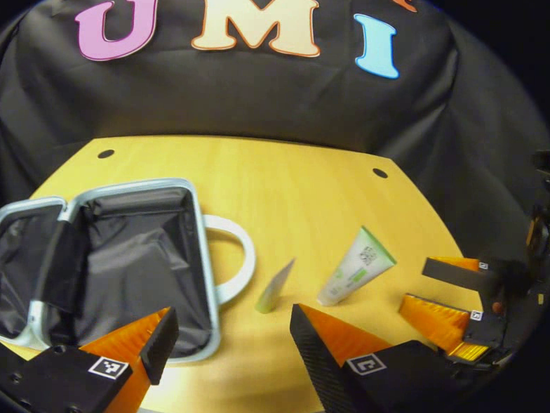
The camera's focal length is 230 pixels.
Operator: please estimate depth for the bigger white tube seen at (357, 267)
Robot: I'd estimate 23.8 centimetres.
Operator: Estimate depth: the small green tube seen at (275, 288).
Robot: Its depth is about 24.2 centimetres.
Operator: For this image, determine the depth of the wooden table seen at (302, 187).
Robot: The camera is 52.8 centimetres from the wooden table seen at (302, 187).
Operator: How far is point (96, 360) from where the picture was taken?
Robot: Roughly 4.3 centimetres from the viewpoint.
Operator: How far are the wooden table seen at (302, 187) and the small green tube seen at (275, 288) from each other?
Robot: approx 33.1 centimetres
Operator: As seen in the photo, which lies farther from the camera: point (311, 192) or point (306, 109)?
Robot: Point (306, 109) is the farther one.
